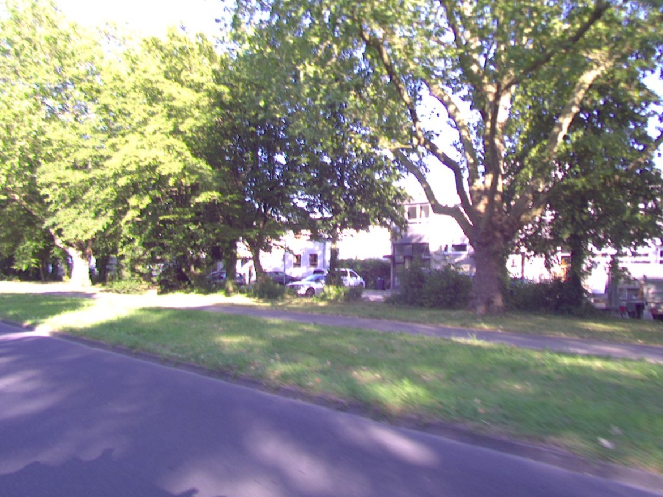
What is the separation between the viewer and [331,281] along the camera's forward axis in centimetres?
2724

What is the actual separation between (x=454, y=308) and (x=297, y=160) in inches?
596

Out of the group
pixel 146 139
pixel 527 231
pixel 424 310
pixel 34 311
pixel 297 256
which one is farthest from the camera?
pixel 297 256

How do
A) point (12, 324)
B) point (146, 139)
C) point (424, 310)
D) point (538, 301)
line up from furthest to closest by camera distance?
point (146, 139)
point (538, 301)
point (424, 310)
point (12, 324)

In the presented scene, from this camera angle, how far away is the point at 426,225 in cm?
4680

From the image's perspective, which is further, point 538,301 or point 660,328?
point 538,301

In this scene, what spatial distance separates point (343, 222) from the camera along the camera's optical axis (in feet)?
95.7

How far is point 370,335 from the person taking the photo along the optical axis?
1095 cm

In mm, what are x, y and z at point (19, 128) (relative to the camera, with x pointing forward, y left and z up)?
(32199, 17047, 6402)

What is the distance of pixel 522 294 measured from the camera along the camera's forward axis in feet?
67.3

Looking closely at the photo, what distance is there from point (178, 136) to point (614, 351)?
19.0 metres

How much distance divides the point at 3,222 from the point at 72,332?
43284 millimetres

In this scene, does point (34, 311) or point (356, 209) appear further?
point (356, 209)

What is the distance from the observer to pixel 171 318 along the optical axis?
14.0 m

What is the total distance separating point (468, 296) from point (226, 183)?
539 inches

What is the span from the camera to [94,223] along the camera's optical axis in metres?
29.4

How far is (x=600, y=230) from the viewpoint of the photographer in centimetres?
1840

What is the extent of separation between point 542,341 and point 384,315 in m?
6.51

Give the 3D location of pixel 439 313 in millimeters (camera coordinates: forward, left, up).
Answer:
(16774, -3245, -1887)

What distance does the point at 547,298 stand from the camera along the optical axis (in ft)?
64.0

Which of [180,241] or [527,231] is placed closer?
[527,231]

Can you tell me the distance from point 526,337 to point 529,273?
36.1 feet

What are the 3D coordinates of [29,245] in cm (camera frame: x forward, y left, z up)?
(4665, 2403, 21)
